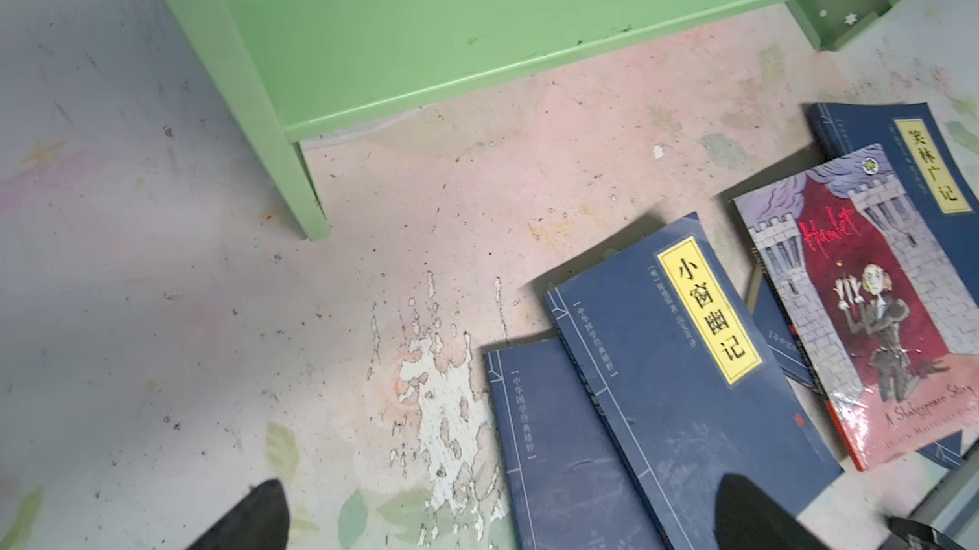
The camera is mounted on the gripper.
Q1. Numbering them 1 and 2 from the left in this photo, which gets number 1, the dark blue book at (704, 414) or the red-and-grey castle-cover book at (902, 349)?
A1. the dark blue book

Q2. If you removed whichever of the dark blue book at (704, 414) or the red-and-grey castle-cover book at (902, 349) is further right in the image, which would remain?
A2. the dark blue book

